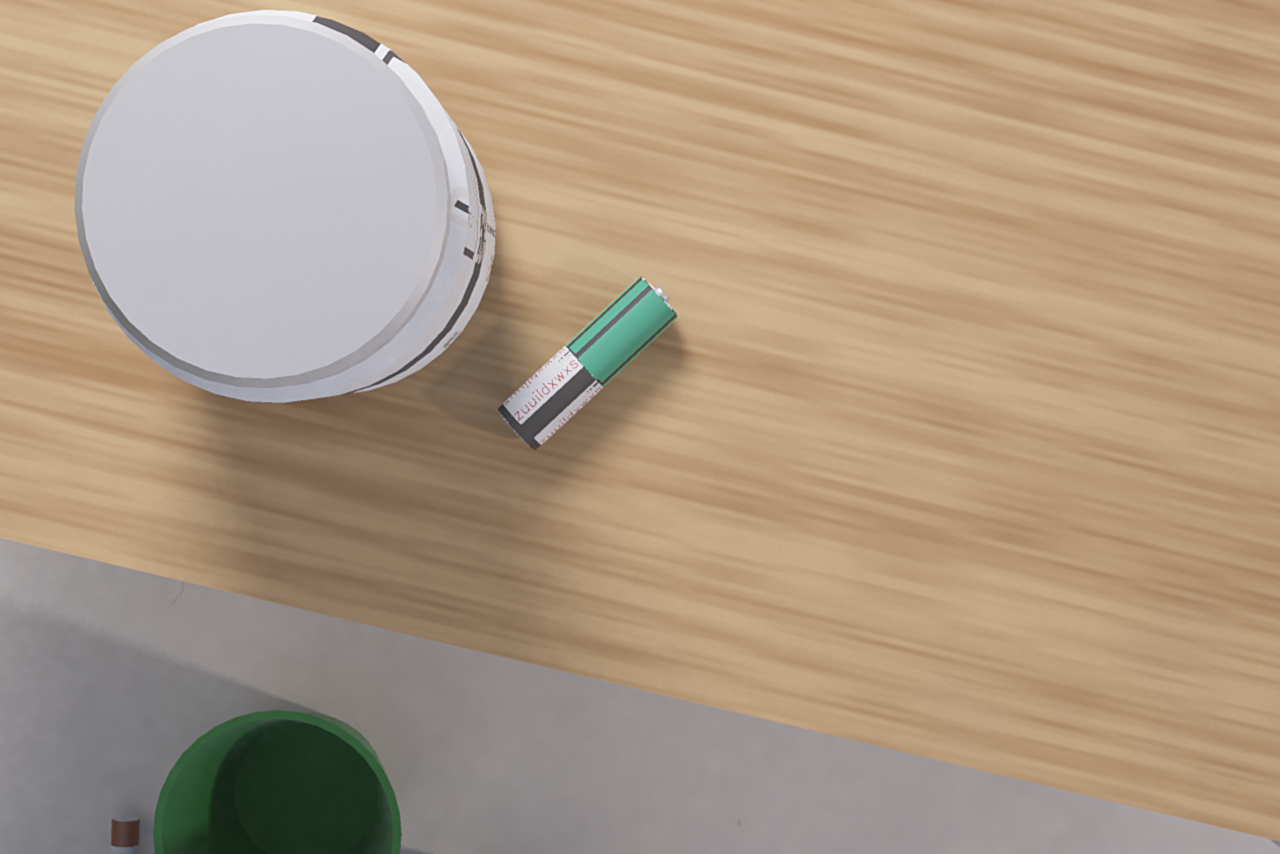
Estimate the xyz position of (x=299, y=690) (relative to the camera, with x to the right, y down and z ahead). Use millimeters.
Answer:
(-129, 100, 959)

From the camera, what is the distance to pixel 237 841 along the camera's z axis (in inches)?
37.21

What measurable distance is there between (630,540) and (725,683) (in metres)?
0.044

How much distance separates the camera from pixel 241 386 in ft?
1.686

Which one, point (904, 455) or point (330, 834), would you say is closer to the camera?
point (904, 455)

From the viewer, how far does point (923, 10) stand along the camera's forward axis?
2.123 feet

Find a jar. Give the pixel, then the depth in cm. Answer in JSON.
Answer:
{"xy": [282, 210], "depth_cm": 51.1}

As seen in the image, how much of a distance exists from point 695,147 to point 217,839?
0.396 metres

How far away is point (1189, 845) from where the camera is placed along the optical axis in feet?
3.161

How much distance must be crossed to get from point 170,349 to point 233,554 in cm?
14.7

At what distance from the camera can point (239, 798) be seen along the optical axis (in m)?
0.956

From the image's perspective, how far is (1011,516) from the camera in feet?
2.136

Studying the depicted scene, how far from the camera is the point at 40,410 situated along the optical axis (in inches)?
25.53

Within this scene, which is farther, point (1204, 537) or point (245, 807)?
point (245, 807)

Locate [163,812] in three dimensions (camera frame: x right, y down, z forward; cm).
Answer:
(-16.4, 13.3, 87.6)

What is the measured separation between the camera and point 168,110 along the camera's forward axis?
510 mm

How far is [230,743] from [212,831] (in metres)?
0.037
